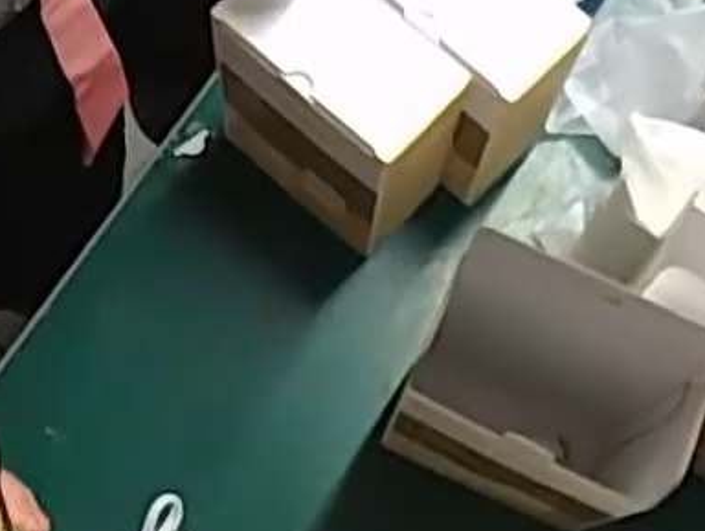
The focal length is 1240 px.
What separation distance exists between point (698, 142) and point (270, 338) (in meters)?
0.27

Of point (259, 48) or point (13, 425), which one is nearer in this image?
point (259, 48)

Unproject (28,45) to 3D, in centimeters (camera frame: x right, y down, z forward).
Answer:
(-20.3, -13.8, 77.2)

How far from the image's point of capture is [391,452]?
71.3 centimetres

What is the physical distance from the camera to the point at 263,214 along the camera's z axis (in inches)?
30.14

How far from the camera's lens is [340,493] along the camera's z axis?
70.2cm

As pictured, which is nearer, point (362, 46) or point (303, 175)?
point (362, 46)

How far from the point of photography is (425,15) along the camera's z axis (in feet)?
2.03

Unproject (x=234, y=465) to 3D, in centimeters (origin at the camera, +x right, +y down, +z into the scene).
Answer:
(-6.7, 11.3, 70.9)

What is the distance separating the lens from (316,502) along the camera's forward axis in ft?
2.30

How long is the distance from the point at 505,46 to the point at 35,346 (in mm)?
322

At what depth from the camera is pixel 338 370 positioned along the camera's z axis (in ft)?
2.40

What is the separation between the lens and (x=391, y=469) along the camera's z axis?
711 mm

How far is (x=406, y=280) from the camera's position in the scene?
0.74 metres

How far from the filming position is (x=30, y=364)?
0.72 m

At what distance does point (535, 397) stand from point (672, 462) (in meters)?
0.18

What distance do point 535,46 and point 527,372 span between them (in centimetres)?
19.3

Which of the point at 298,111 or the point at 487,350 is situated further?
the point at 487,350

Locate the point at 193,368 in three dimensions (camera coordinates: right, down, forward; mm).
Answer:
(-93, 60, 730)

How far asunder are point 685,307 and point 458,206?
0.25m

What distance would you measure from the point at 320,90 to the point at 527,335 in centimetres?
17.6
